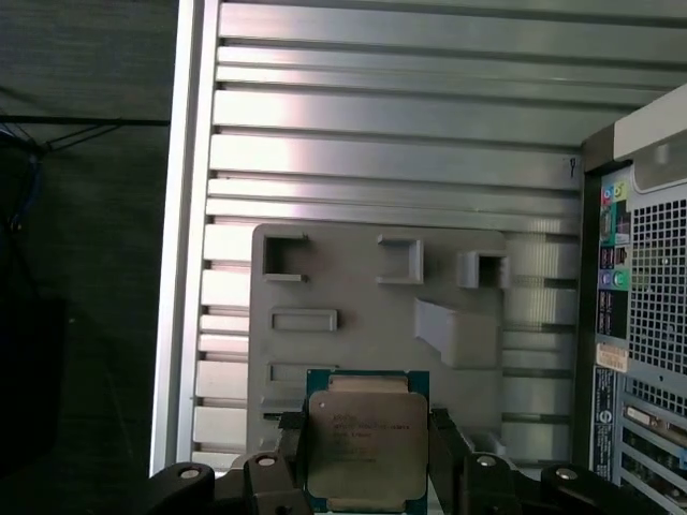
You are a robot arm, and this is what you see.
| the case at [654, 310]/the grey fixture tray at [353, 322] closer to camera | the case |
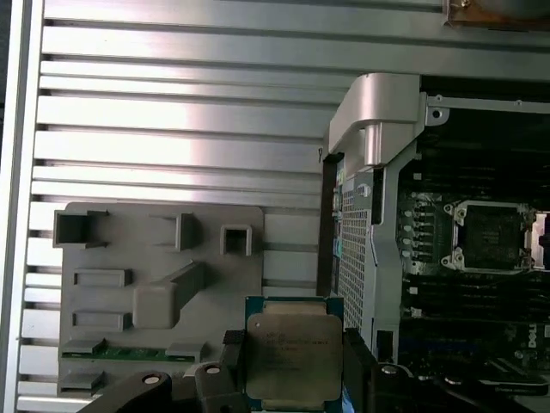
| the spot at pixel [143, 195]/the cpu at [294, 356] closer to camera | the cpu at [294, 356] |
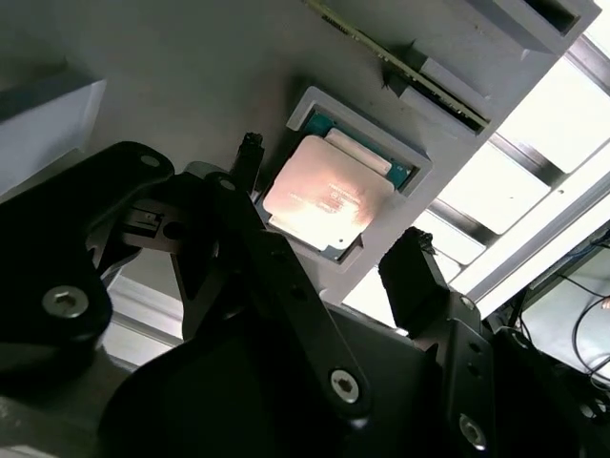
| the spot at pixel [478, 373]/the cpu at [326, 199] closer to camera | the spot at pixel [478, 373] |
